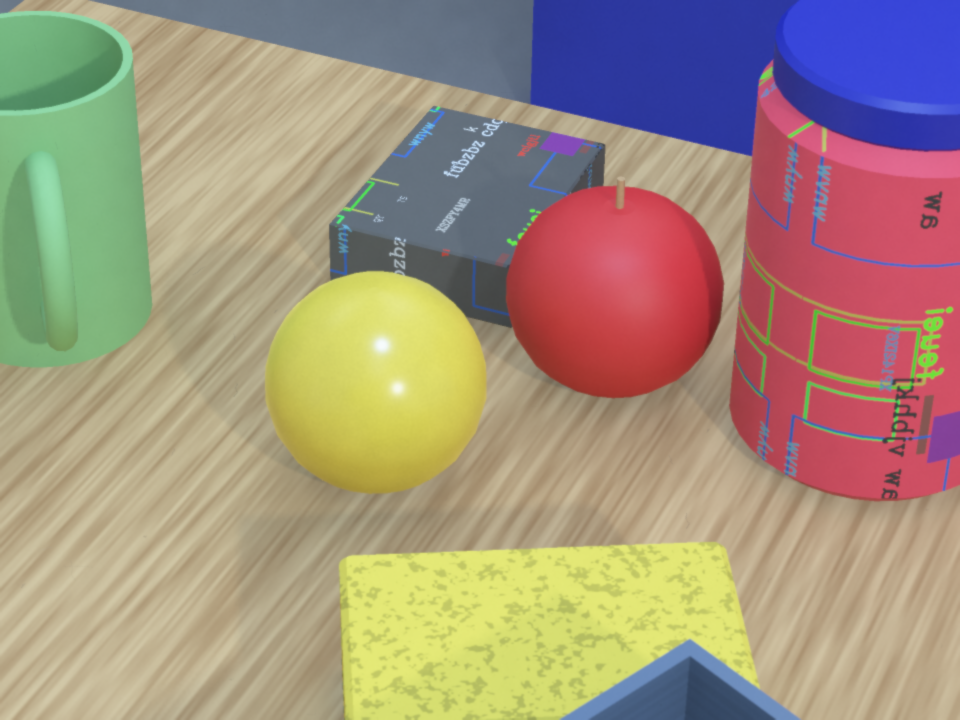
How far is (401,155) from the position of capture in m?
0.849

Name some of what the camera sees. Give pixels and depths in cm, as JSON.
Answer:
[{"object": "box", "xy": [460, 205], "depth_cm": 82.3}]

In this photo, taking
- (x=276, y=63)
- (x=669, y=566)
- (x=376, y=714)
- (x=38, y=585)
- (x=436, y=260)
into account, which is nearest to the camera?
(x=376, y=714)

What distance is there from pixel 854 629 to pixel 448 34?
2.146 metres

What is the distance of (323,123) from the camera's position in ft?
3.005

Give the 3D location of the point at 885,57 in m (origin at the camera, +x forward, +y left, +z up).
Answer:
(0.676, -0.113, 0.085)

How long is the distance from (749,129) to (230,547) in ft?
6.034

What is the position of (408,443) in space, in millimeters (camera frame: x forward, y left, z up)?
(700, 21, -24)

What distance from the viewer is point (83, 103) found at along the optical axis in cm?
73.8

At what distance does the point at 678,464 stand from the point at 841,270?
95 mm

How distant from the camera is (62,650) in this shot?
2.223 ft

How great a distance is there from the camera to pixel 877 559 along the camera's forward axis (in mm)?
714

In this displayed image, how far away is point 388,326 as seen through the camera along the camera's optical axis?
0.697 meters

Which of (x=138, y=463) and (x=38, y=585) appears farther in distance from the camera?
(x=138, y=463)

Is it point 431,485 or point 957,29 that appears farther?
point 431,485

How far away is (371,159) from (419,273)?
0.324 feet

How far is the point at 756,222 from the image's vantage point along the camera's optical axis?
0.710 metres

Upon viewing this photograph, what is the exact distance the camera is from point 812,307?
2.292 feet
